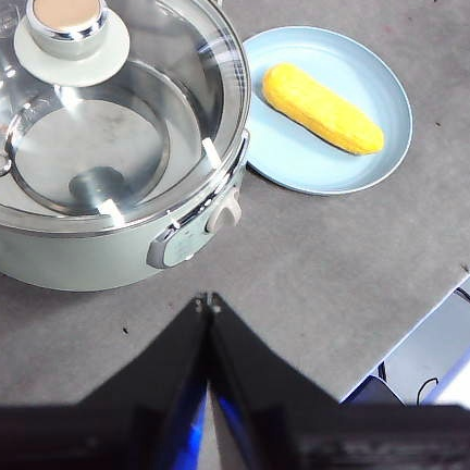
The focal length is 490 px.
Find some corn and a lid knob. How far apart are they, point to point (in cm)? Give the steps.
Corn: at (294, 94), depth ≈ 48.8 cm
Lid knob: at (66, 12), depth ≈ 29.0 cm
Gap across the image ≈ 16.8 cm
Depth gap = 48.8 − 29.0 = 19.8 cm
Total distance = √(gap across the image² + depth gap²) = √(16.8² + 19.8²) = 26.0 cm
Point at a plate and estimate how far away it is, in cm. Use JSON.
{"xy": [284, 151], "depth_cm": 49.0}
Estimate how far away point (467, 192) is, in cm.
49.7
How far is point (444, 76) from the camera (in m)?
0.558
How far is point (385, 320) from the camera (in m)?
0.433
